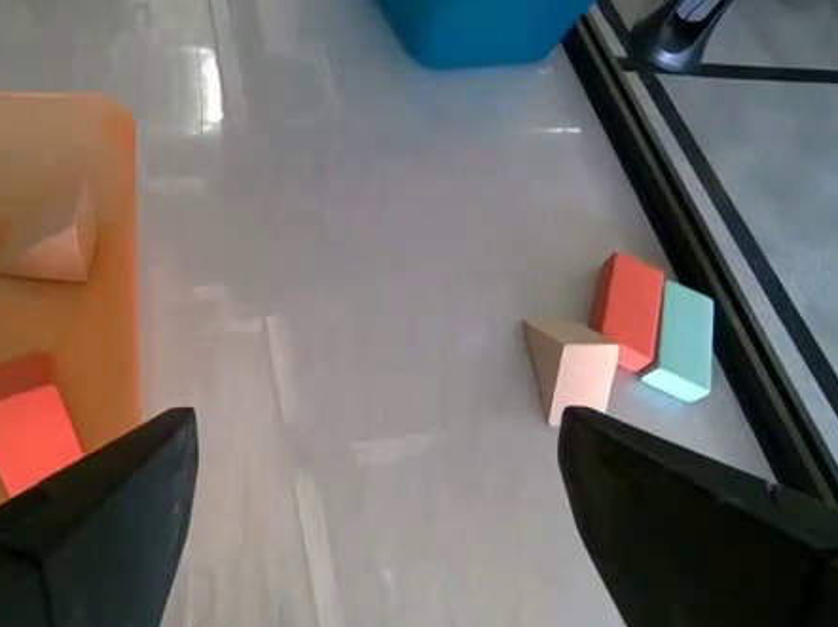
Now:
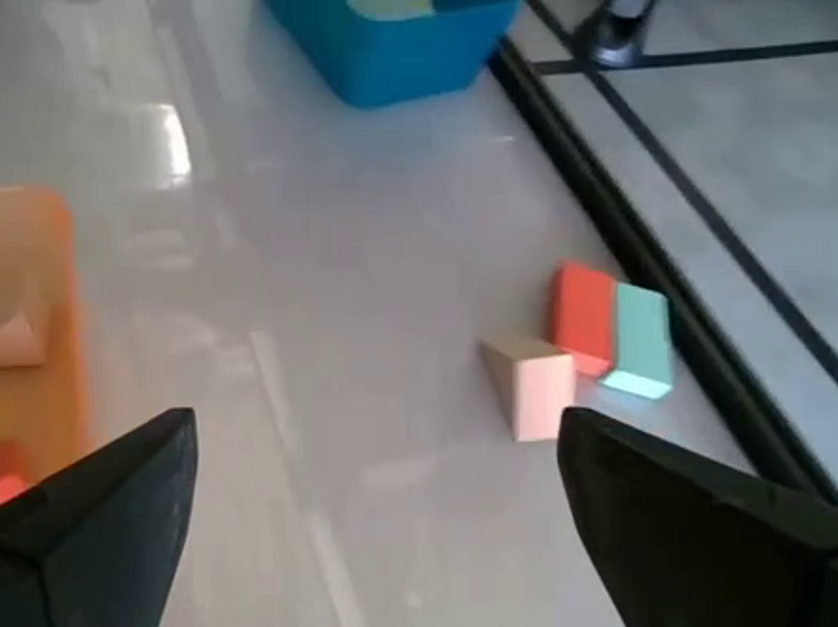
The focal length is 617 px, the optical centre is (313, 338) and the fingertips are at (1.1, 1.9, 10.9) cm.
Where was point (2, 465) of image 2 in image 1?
[39, 376]
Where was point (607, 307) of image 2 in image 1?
[655, 305]
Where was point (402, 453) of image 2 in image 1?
[419, 426]
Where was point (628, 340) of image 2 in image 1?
[672, 339]
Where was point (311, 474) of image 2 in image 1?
[313, 437]
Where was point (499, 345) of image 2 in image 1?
[544, 327]
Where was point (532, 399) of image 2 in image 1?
[572, 386]
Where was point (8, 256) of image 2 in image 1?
[66, 166]
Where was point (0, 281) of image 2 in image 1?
[54, 190]
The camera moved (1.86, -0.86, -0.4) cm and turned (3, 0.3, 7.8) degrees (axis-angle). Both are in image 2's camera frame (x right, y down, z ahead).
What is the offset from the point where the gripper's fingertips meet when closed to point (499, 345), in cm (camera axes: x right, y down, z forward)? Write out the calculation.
Match in image 1: (544, 327)
Lens distortion: small
Without the rotation = (544, 327) rotated by (-3, -0.3, -7.8) degrees = (539, 328)
Parallax in x = 539 − 499 = 40 px
Pixels from centre = 539 − 313 = 226 px
Depth = (focal length × move right − pixels from centre × move ahead) / parallax = (617 × 1.86 − 226 × (-0.4)) / 40 = (1147.62 − (-90.4)) / 40 = 1238.02 / 40 = 31.0 cm
Right of the camera = (x − centre x) × depth / focal length = (499 − 313) × 31.0 / 617 = 9.3 cm
Down from the camera = (y − centre y) × depth / focal length = (345 − 338) × 31.0 / 617 = 0.4 cm
Offset = (right, down, depth) − fingertips = (9.3, 0.4, 31.0) − (1.1, 1.9, 10.9) = (8.2, -1.5, 20.1) cm
Between the fingers? no
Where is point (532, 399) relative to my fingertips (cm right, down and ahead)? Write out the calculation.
Match in image 1: (572, 386)
Lens distortion: small
Without the rotation = (572, 386) rotated by (-3, -0.3, -7.8) degrees = (576, 383)
Parallax in x = 576 − 532 = 44 px
Pixels from centre = 576 − 313 = 263 px
Depth = (focal length × move right − pixels from centre × move ahead) / parallax = (617 × 1.86 − 263 × (-0.4)) / 44 = (1147.62 − (-105.2)) / 44 = 1252.82 / 44 = 28.5 cm
Right of the camera = (x − centre x) × depth / focal length = (532 − 313) × 28.5 / 617 = 10.1 cm
Down from the camera = (y − centre y) × depth / focal length = (399 − 338) × 28.5 / 617 = 2.8 cm
Offset = (right, down, depth) − fingertips = (10.1, 2.8, 28.5) − (1.1, 1.9, 10.9) = (9.0, 0.9, 17.6) cm
Between the fingers? no
